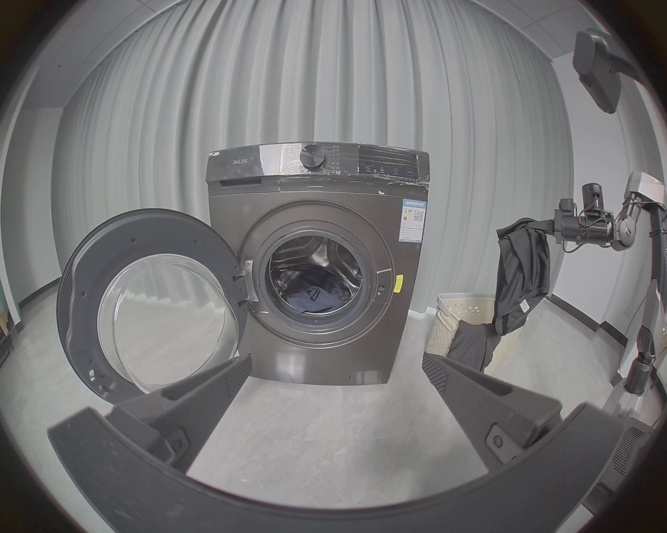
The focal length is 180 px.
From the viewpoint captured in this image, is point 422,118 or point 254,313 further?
point 422,118

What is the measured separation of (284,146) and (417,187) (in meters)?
0.340

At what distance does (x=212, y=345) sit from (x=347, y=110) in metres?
1.161

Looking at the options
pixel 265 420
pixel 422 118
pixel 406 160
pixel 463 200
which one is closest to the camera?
pixel 406 160

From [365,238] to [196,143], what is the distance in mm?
1106

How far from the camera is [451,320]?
571 millimetres

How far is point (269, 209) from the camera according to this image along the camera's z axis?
43.0 cm

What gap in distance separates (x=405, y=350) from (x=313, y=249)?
2.288 ft

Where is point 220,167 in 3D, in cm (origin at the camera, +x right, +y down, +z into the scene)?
(-29.3, -25.5, 38.5)

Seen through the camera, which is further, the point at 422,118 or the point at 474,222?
the point at 474,222

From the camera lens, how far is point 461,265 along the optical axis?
1086 mm

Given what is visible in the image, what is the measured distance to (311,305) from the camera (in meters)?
0.637

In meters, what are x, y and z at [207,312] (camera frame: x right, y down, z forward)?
(-0.296, 0.111, 0.367)

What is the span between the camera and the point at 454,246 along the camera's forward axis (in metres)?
1.024

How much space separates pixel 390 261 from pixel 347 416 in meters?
0.570

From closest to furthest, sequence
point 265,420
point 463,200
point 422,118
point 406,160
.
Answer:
point 406,160, point 265,420, point 422,118, point 463,200

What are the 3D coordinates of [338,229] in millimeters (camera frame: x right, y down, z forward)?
(14, -92, 456)

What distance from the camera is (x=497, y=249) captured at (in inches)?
40.42

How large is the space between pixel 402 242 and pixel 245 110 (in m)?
1.104

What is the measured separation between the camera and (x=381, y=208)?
0.426 m

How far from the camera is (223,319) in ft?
1.256

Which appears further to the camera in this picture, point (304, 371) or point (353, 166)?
point (304, 371)

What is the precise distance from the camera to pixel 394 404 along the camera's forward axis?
1.876 feet
